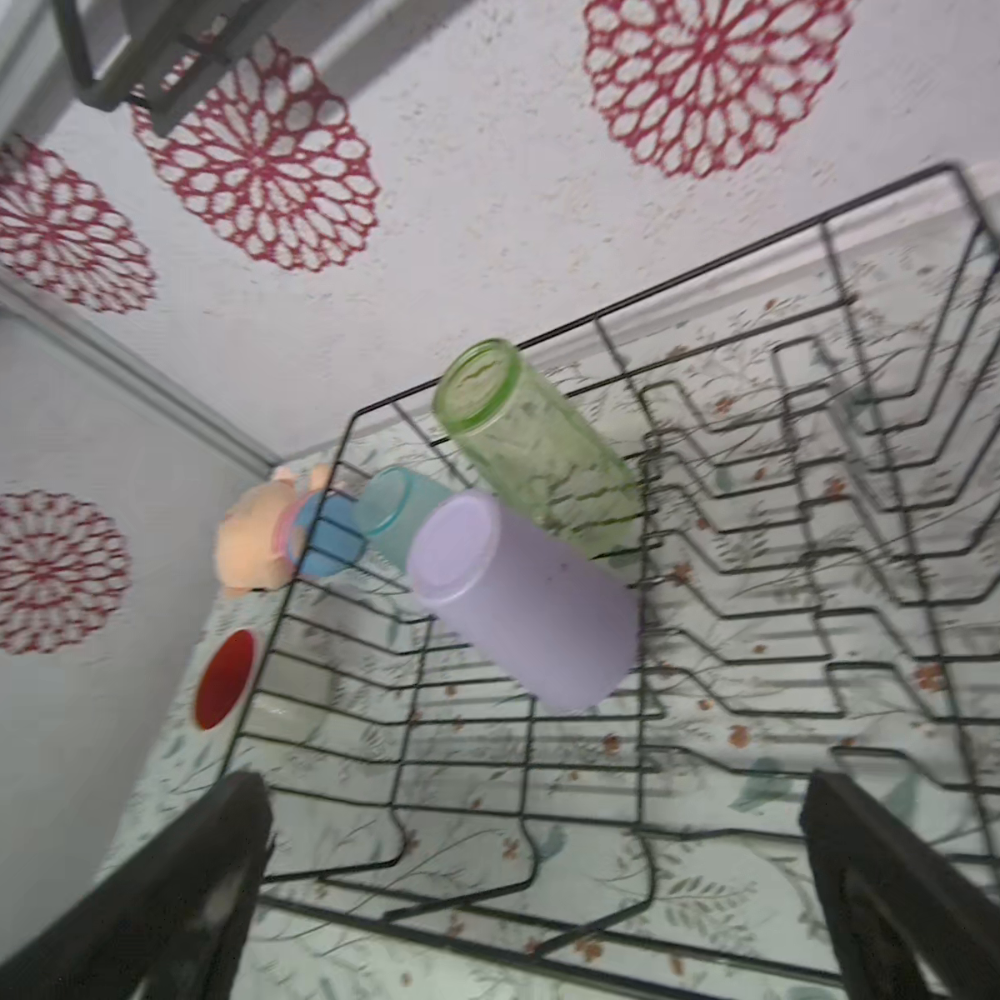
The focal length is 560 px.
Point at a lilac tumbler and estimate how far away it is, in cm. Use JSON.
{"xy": [531, 602], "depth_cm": 27.9}
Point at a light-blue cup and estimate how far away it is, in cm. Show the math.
Pixel: (397, 502)
Edge pixels: (372, 547), (418, 473)
Size in pixels = √((418 - 372)² + (547 - 473)²) = 87 px
Physical size ≈ 5.7 cm
Distance = focal length × physical size / size in pixels = 560 × 5.7 / 87 = 36.7 cm
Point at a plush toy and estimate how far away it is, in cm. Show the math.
Pixel: (253, 564)
Edge pixels: (240, 594), (286, 467)
Size in pixels = √((286 - 240)² + (594 - 467)²) = 135 px
Physical size ≈ 14.0 cm
Distance = focal length × physical size / size in pixels = 560 × 14.0 / 135 = 58.1 cm
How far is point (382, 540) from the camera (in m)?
0.385
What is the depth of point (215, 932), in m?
0.081
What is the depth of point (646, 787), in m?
0.322
